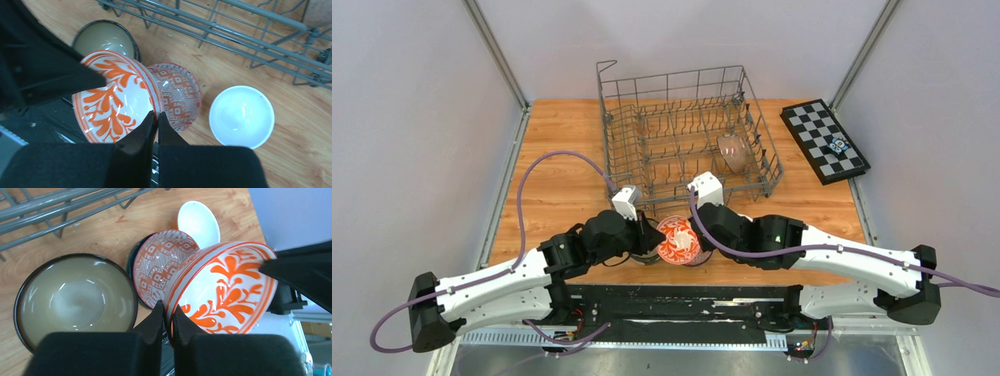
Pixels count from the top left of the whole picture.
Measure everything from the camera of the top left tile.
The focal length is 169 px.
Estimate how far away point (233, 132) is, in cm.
33.1
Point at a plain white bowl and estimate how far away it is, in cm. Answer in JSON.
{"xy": [241, 115], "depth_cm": 33.8}
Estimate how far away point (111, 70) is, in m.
0.192
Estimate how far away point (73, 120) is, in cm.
36.6
